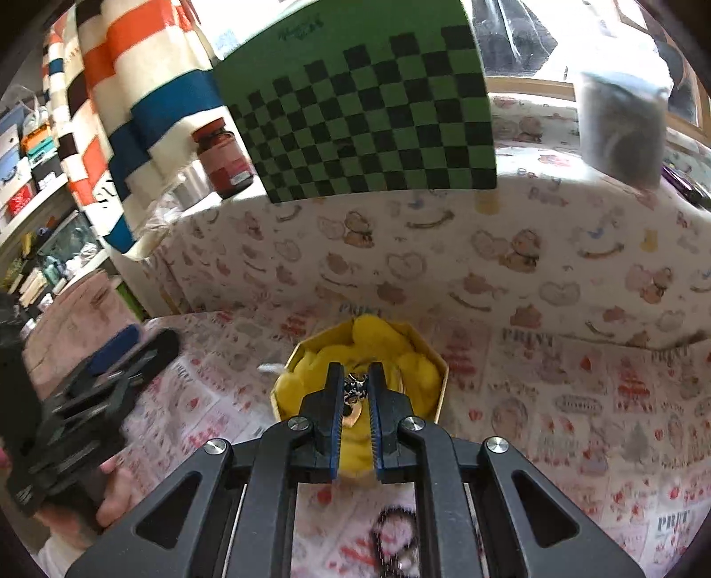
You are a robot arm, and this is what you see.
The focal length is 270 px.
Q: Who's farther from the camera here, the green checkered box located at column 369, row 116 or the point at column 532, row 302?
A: The point at column 532, row 302
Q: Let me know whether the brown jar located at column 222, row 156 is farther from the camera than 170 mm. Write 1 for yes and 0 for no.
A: 1
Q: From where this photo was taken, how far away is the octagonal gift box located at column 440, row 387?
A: 168 mm
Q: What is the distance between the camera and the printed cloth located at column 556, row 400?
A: 156 mm
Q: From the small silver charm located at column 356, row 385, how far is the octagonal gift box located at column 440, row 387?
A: 71 mm
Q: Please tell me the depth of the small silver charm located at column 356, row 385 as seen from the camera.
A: 128 mm
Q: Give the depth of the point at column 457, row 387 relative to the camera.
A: 200 mm
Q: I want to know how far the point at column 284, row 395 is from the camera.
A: 182 mm
